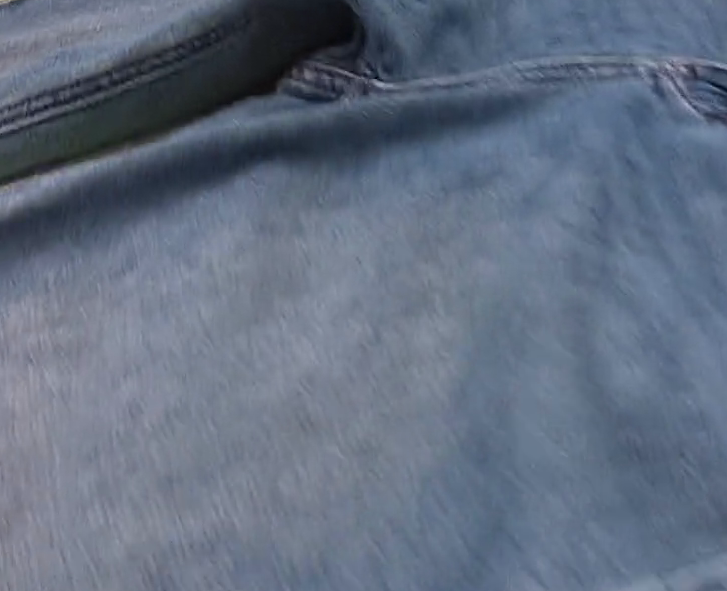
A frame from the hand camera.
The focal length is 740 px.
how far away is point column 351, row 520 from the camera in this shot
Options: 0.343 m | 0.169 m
0.169 m
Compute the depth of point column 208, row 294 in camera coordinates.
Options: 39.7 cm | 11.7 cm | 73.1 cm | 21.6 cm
21.6 cm
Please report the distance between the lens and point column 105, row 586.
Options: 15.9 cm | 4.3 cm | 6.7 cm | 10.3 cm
15.9 cm
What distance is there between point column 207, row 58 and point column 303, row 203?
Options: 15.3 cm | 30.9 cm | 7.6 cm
7.6 cm
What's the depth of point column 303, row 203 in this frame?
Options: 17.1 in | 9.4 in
9.4 in
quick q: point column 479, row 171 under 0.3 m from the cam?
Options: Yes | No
Yes
